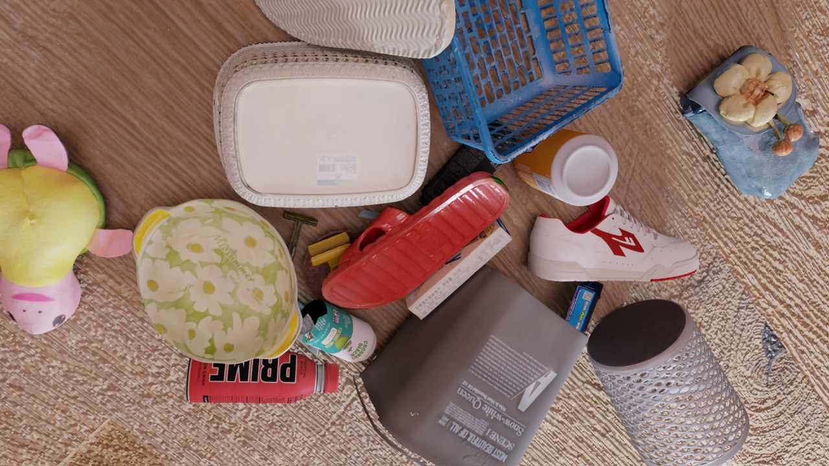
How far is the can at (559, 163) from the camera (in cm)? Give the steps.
Opposite edges: (514, 167), (617, 167)
Physical span parallel to the image plane ≈ 12.2 cm
Apparent span = 617 − 514 = 103 px
Focal length ≈ 590 px
Depth = focal length × physical span / apparent span = 590 × 12.2 / 103 = 69.9 cm
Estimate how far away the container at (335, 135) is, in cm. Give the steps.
Opposite edges: (213, 124), (429, 124)
Physical span parallel to the image plane ≈ 23.5 cm
Apparent span = 429 − 213 = 216 px
Depth = focal length × physical span / apparent span = 590 × 23.5 / 216 = 64.2 cm
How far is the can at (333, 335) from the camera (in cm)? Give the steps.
Opposite edges: (301, 310), (376, 347)
Physical span parallel to the image plane ≈ 10.4 cm
Apparent span = √((376 − 301)² + (347 − 310)²) = 84 px
Depth = focal length × physical span / apparent span = 590 × 10.4 / 84 = 73.0 cm
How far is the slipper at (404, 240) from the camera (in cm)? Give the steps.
Opposite edges: (332, 304), (486, 173)
Physical span parallel to the image plane ≈ 23.9 cm
Apparent span = √((486 − 332)² + (304 − 173)²) = 202 px
Depth = focal length × physical span / apparent span = 590 × 23.9 / 202 = 69.8 cm
